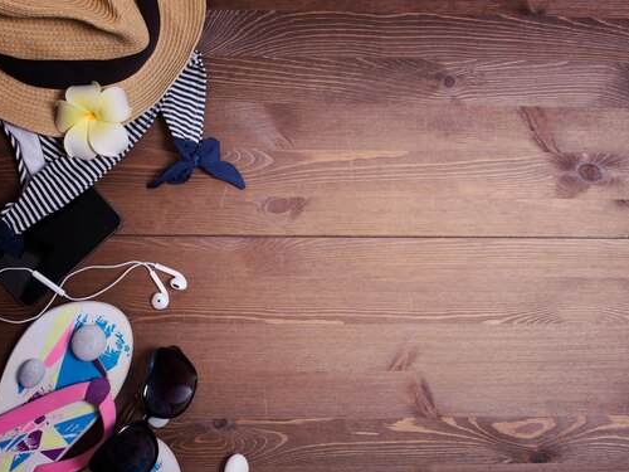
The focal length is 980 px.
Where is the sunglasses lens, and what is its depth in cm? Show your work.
Pixel: (169, 383)
Edge pixels: (164, 418), (175, 346)
Apparent size = √((175 - 164)² + (418 - 346)²) = 73 px
Real size ≈ 6.9 cm
Distance = focal length · real size / apparent size = 980 · 6.9 / 73 = 92.6 cm
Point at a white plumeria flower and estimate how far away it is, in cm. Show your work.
Pixel: (93, 121)
Edge pixels: (92, 83), (94, 156)
Apparent size = √((94 - 92)² + (156 - 83)²) = 73 px
Real size ≈ 6.7 cm
Distance = focal length · real size / apparent size = 980 · 6.7 / 73 = 89.9 cm
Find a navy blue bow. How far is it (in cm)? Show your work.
Pixel: (199, 160)
Edge pixels: (150, 183), (235, 168)
Apparent size = √((235 - 150)² + (183 - 168)²) = 86 px
Real size ≈ 8.5 cm
Distance = focal length · real size / apparent size = 980 · 8.5 / 86 = 96.9 cm
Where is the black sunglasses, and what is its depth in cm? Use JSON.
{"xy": [139, 434], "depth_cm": 91.7}
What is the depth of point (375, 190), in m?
0.985
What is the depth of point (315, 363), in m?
0.971
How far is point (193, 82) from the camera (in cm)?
96.8
